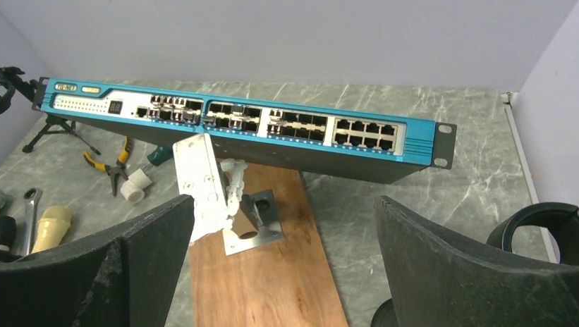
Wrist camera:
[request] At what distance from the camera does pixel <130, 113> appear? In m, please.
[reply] 0.345 m
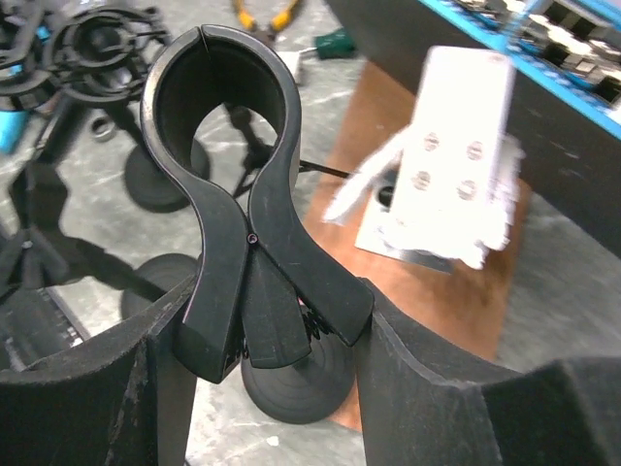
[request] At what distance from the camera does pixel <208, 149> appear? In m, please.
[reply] 0.527 m
